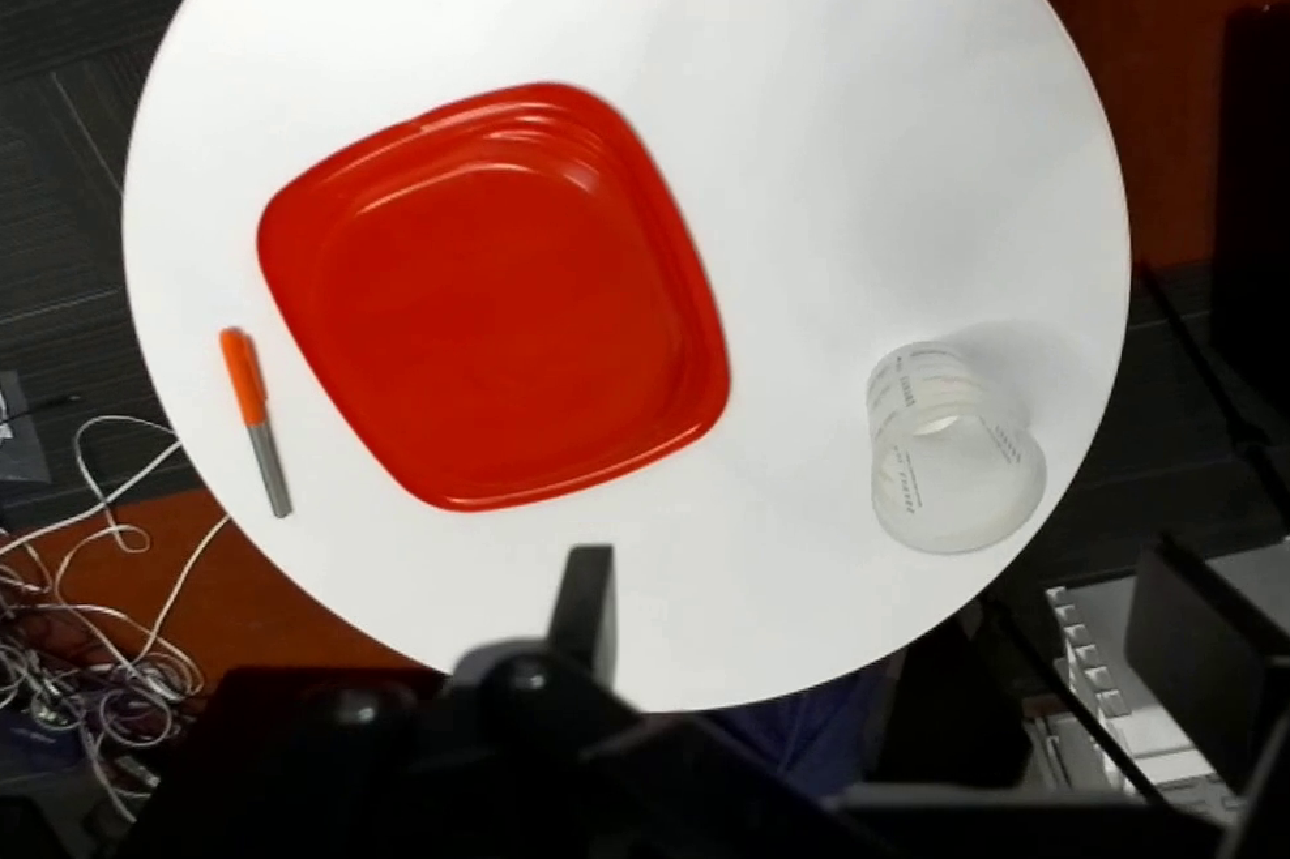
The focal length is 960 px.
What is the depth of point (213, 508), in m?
1.52
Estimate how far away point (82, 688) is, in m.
1.74
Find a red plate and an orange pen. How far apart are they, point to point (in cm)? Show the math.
Red plate: at (500, 302), depth ≈ 57.5 cm
Orange pen: at (255, 422), depth ≈ 63.5 cm
Gap across the image ≈ 18.7 cm
Depth gap = 63.5 − 57.5 = 6.0 cm
Total distance = √(gap across the image² + depth gap²) = √(18.7² + 6.0²) = 19.6 cm
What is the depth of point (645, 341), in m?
0.59
